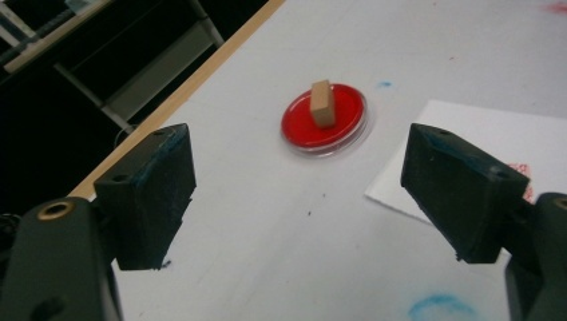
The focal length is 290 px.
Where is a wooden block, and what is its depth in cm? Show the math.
Pixel: (321, 102)
Opposite edges: (322, 80), (322, 127)
Apparent span = 127 − 80 = 47 px
Physical span ≈ 4.0 cm
Distance from the camera = focal length × physical span ÷ apparent span = 290 × 4.0 ÷ 47 = 24.7 cm
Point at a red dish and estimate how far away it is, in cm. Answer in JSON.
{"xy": [300, 122], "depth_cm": 26.6}
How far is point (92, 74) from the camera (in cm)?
138.7
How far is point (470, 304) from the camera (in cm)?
14.6
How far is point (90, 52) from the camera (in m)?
1.353
